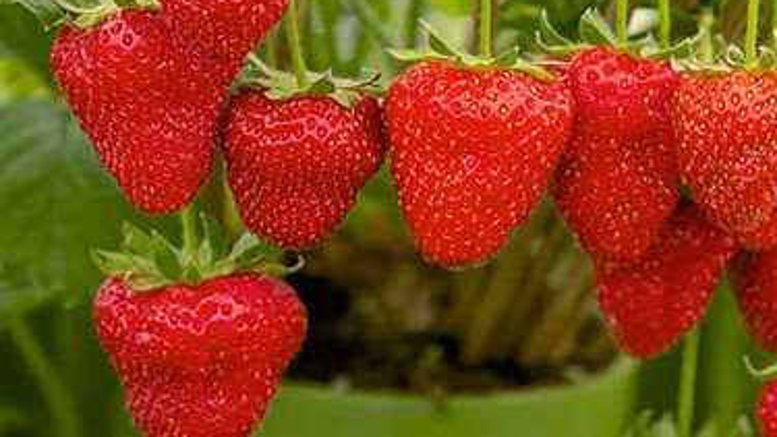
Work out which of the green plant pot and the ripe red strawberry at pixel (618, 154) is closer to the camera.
ripe red strawberry
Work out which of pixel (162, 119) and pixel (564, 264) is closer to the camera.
pixel (162, 119)
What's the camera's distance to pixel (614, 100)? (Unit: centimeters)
58.9
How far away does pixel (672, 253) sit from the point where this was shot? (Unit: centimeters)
62.6
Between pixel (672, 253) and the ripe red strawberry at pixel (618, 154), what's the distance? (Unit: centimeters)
3.9
